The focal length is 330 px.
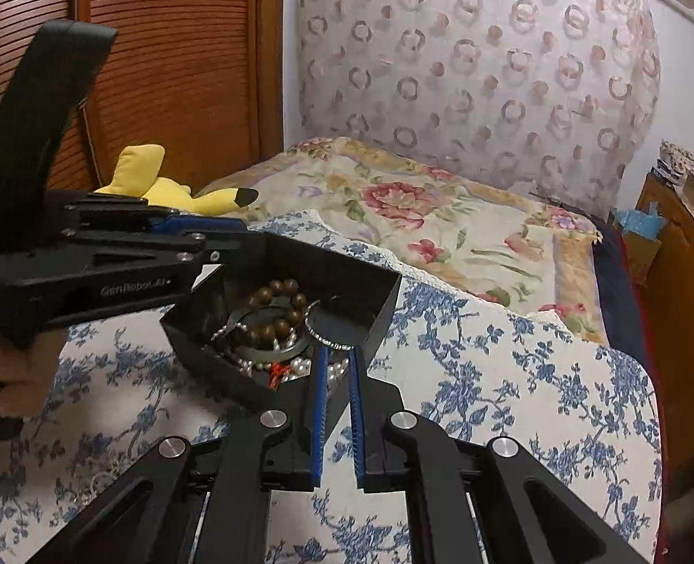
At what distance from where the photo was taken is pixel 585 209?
1589 mm

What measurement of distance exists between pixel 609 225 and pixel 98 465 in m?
1.678

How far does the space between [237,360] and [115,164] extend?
0.843 meters

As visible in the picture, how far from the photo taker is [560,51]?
3.815 ft

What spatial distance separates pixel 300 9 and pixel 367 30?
51.3cm

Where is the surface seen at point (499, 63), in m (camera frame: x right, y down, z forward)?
(0.877, -1.222, 1.389)

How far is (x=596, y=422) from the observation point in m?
0.195

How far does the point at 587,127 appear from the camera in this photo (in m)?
1.332

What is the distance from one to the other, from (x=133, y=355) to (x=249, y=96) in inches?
47.93

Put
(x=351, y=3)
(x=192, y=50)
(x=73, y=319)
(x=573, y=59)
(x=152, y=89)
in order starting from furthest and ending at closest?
(x=351, y=3) → (x=573, y=59) → (x=192, y=50) → (x=152, y=89) → (x=73, y=319)

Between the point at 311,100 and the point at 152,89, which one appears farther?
the point at 311,100

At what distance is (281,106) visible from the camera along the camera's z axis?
1.995m

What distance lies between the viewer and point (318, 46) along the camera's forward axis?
1.734 m

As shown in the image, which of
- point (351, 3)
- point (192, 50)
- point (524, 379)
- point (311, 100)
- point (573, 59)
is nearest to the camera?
point (524, 379)

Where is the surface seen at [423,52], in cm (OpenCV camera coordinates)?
(46.3, -134.6, 153.4)

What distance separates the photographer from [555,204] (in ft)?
5.542

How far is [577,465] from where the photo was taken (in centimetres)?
17.0

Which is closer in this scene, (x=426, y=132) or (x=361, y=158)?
(x=361, y=158)

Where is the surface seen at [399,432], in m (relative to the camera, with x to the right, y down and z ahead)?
(0.013, 0.038, 0.075)

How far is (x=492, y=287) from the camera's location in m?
0.748

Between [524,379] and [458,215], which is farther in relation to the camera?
[458,215]

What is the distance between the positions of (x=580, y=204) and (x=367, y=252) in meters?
1.685

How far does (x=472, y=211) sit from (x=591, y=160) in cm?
115.7
